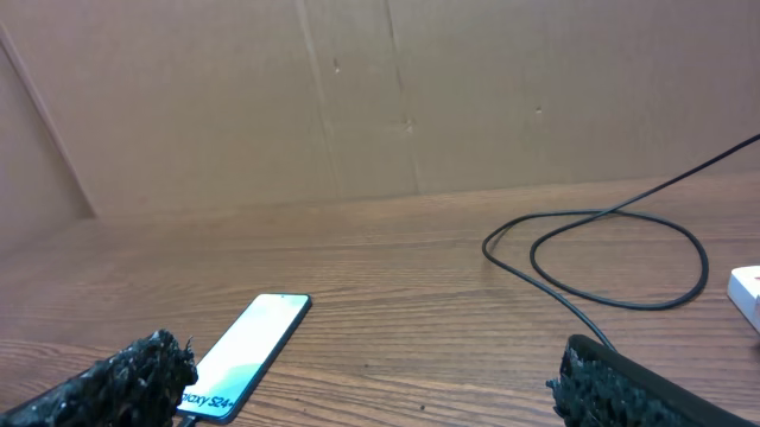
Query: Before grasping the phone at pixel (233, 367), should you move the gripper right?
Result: No.
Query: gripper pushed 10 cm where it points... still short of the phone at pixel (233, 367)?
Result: Yes.
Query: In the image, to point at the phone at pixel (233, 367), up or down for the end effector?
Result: Down.
